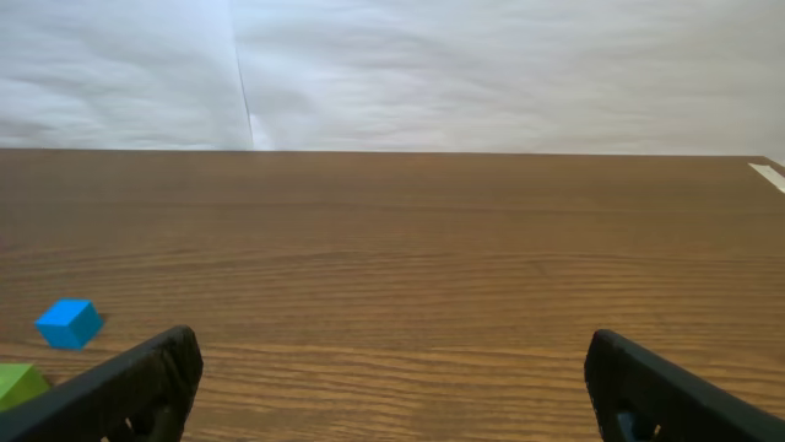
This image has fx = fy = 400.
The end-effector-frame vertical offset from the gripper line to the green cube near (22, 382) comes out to one hundred thirty-eight millimetres down.
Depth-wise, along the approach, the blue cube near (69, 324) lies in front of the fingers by one hundred fifty millimetres.
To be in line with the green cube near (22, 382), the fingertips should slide two hundred forty-one millimetres left.
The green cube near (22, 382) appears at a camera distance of two hundred fifty-nine millimetres.
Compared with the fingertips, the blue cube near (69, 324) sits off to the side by two hundred forty-five millimetres left.
